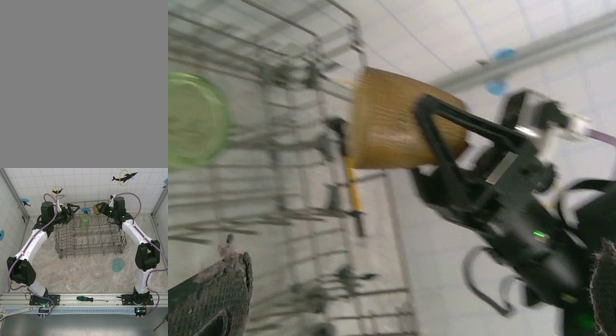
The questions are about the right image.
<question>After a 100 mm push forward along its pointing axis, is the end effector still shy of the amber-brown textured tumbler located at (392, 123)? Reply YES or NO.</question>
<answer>YES</answer>
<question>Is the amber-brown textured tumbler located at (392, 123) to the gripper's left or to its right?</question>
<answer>Left</answer>
